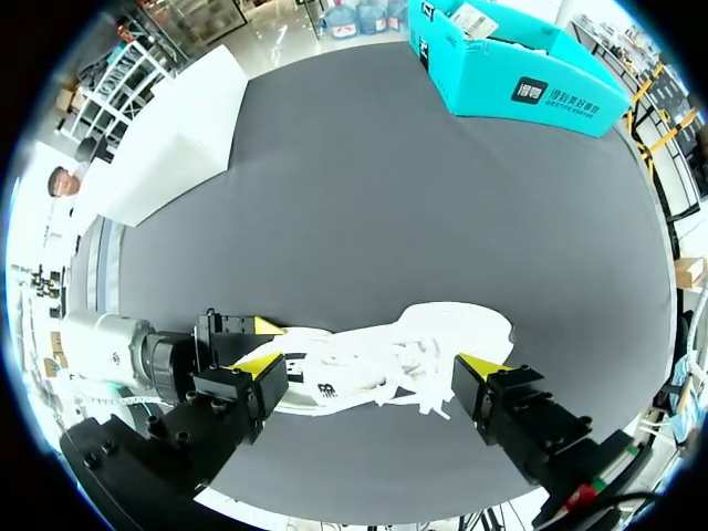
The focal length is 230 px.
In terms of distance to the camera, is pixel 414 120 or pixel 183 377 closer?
pixel 183 377

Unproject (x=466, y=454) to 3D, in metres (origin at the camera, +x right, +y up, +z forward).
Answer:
(0.135, -0.256, 0.232)

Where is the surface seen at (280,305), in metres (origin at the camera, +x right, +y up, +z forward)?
(-0.117, -0.043, 0.285)

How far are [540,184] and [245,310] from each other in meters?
0.47

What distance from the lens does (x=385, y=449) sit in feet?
0.81

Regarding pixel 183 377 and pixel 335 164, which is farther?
pixel 335 164

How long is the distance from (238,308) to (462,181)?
1.173ft

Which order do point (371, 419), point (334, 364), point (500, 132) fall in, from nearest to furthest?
point (334, 364)
point (371, 419)
point (500, 132)

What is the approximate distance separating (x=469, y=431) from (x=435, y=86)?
54.8cm

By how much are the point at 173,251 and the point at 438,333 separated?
46.5 centimetres

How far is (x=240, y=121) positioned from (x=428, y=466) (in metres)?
0.68

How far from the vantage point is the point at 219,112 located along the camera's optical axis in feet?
0.92

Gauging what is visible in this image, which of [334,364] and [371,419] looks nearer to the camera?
[334,364]

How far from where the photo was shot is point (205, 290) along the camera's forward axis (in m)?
0.30

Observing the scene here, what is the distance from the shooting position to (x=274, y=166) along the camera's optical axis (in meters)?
0.31

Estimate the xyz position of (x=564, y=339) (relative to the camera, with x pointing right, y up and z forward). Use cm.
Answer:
(27.7, -9.5, 23.6)

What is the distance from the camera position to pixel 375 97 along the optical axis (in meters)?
0.31

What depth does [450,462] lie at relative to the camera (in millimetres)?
233

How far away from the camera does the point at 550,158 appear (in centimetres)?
26.7

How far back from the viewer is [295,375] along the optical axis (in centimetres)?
23.4

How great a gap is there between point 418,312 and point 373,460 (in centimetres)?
22.4

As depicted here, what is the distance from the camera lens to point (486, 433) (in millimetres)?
66

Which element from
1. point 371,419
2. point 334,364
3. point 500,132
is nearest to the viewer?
point 334,364
